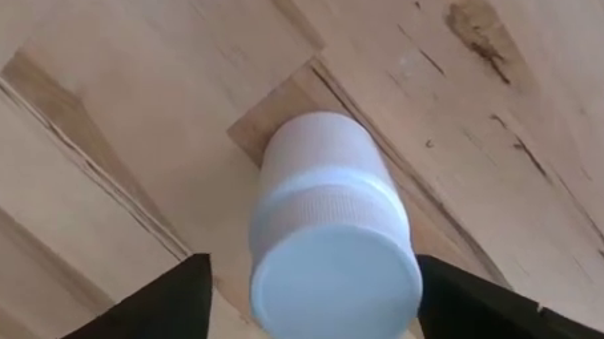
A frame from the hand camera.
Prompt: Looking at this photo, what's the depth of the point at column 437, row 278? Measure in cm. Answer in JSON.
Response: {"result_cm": 9.4}

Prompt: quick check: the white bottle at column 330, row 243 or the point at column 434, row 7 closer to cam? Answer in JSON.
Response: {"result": "white bottle at column 330, row 243"}

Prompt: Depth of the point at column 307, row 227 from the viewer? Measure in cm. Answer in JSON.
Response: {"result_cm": 8.4}

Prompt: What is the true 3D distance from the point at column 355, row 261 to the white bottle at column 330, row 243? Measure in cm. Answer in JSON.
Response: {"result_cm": 0.7}

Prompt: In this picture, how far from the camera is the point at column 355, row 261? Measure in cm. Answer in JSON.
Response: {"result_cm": 8.6}

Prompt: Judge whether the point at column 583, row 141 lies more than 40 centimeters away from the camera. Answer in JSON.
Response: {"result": false}

